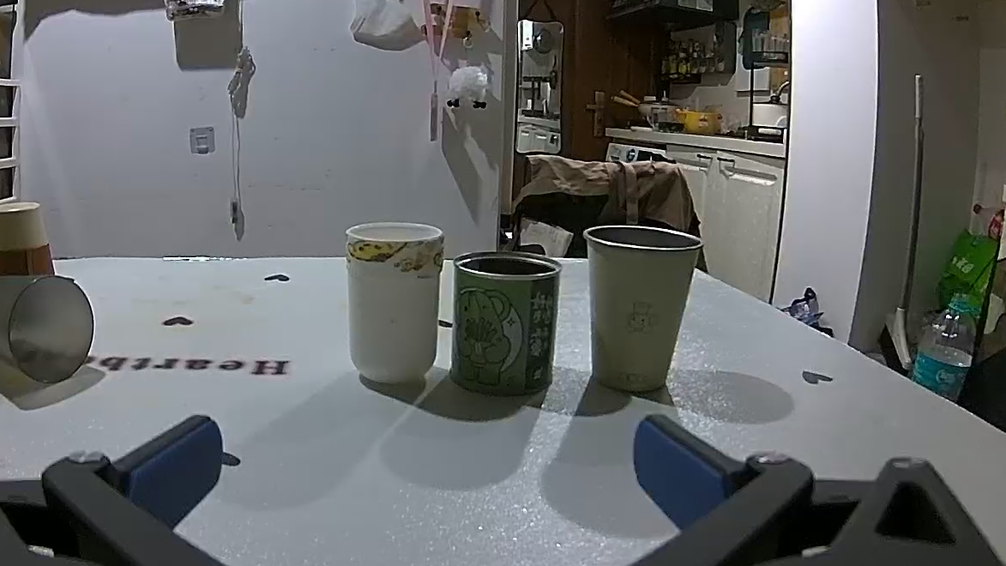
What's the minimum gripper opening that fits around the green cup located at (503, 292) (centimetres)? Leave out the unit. 7
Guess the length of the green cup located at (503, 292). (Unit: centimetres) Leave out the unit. 10
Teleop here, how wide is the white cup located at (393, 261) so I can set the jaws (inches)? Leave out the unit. 2
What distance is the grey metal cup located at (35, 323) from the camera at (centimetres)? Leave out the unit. 38
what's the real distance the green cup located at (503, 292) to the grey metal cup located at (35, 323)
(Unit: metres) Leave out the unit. 0.32
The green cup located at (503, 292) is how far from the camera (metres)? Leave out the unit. 0.40
